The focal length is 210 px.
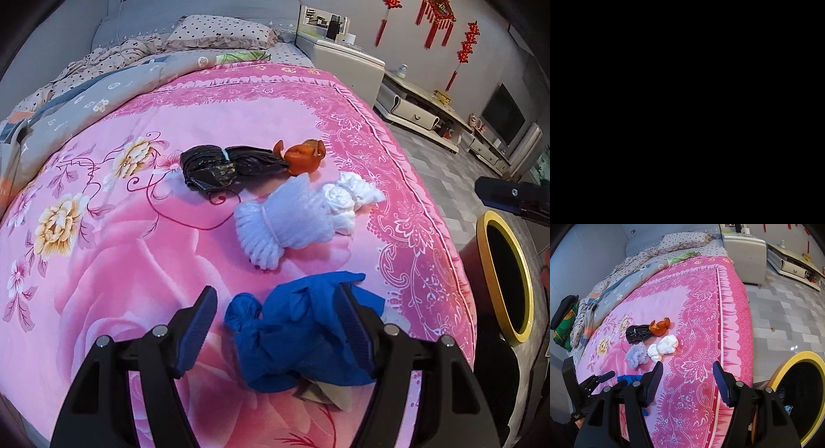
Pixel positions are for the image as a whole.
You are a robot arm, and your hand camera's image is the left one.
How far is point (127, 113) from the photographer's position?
32.2 centimetres

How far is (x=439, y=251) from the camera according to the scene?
200 millimetres

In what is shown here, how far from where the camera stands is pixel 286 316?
116mm

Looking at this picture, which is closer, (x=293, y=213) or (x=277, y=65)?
(x=293, y=213)

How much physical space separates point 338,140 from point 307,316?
0.910 ft

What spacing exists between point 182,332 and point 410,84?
272.5 cm

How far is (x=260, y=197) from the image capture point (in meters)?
0.23

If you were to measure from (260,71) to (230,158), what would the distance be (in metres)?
0.47

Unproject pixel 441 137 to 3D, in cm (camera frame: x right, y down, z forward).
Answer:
(192.4, -112.7, 167.9)

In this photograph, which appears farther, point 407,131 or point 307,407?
point 407,131

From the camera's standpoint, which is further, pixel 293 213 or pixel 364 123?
pixel 364 123

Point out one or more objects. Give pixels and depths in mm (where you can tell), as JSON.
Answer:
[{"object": "knotted white bag", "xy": [347, 200], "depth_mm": 187}, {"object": "dotted pillow", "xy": [220, 30]}, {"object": "pink floral bedspread", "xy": [103, 214], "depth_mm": 187}, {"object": "black bag", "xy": [220, 167], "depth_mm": 202}, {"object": "crumpled blue bag", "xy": [295, 330], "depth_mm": 112}, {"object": "low TV cabinet", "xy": [429, 110], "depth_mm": 1452}]

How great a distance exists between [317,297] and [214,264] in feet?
0.31

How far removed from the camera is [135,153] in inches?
9.84

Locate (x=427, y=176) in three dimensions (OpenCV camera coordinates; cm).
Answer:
(116.9, -45.1, 126.5)

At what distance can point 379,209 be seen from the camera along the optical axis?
227 millimetres

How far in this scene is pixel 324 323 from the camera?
11.5cm

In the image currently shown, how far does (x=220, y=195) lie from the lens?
220mm
